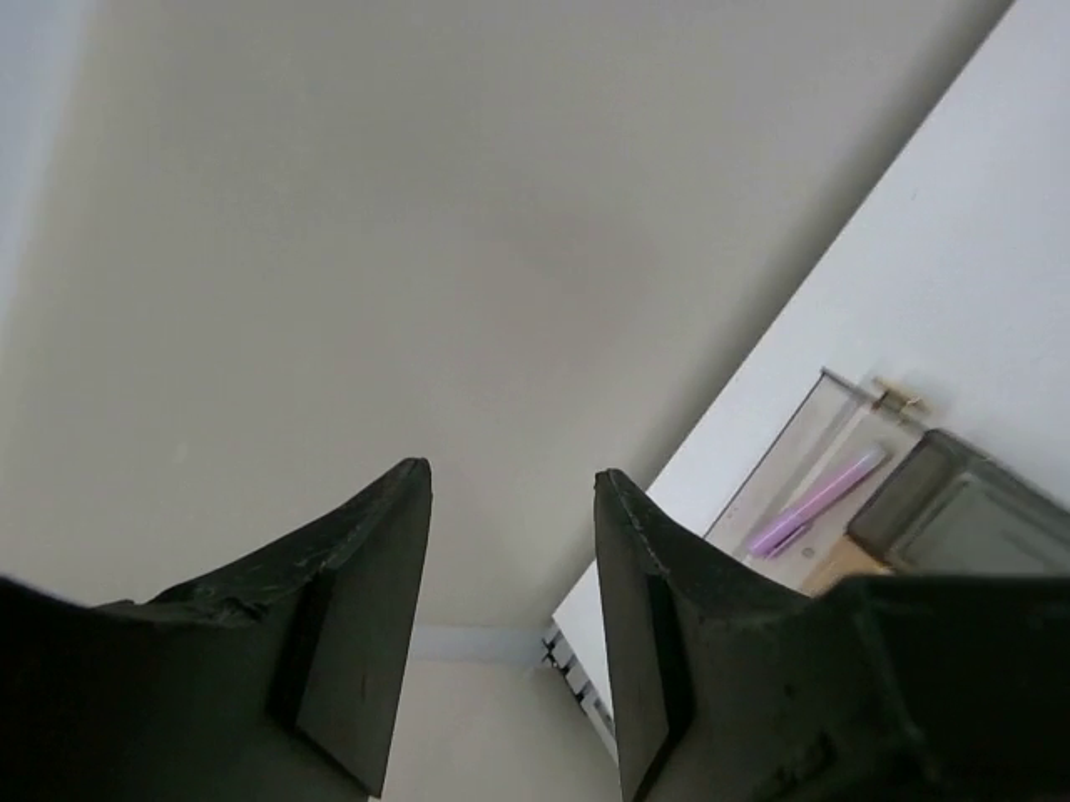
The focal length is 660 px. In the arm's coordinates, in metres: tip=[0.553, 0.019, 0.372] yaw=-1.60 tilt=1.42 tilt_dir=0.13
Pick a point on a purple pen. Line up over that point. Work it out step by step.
Purple pen: pixel (815, 503)
Spot straight below the gripper: (1002, 634)
Gap right in the picture ~ -0.084 m
Gap up in the picture ~ 0.094 m
Picture right, in the arm's axes = (cos(yaw), sin(yaw)) = (cos(-1.60), sin(-1.60)) = (-0.029, -1.000)
Picture up, in the arm's axes = (-sin(yaw), cos(yaw)) = (1.000, -0.029)
Move = gap right * picture right + gap up * picture up = -0.084 * (-0.029, -1.000) + 0.094 * (1.000, -0.029) = (0.096, 0.081) m
Target = tip + move = (0.553, 0.019) + (0.096, 0.081) = (0.649, 0.100) m
Length of the move = sqrt(0.096**2 + 0.081**2) = 0.126 m
Lined up before moving (within 0.02 m)? 0.126 >= 0.02, so no
